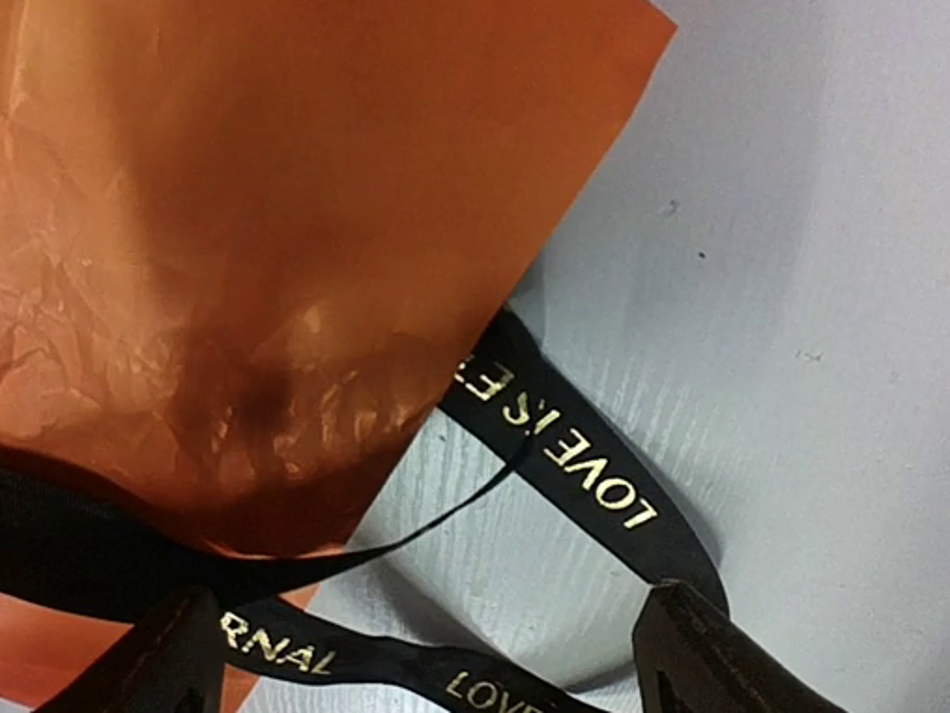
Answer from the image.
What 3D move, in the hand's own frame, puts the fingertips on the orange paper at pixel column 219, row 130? left by 3.3 centimeters, up by 7.0 centimeters and forward by 3.2 centimeters
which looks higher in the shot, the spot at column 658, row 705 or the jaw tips the jaw tips
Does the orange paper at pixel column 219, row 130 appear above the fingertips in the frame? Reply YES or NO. YES
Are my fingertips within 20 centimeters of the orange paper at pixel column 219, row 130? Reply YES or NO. YES
